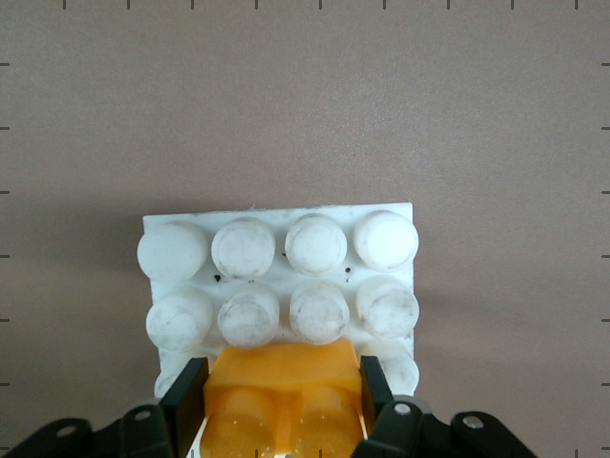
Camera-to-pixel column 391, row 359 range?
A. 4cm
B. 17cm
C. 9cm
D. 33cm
B. 17cm
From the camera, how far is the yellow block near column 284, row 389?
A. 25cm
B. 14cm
B. 14cm
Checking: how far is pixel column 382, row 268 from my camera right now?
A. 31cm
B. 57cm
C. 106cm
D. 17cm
D. 17cm
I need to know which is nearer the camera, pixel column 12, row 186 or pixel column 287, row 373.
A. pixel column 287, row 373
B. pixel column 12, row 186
A. pixel column 287, row 373
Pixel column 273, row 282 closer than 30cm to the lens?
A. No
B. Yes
B. Yes
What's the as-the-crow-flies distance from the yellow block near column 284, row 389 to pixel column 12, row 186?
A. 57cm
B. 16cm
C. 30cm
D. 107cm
B. 16cm
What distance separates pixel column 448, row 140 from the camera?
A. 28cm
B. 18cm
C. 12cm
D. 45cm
B. 18cm
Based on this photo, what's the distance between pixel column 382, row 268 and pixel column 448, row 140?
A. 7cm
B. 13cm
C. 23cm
A. 7cm
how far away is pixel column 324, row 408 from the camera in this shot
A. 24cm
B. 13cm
B. 13cm
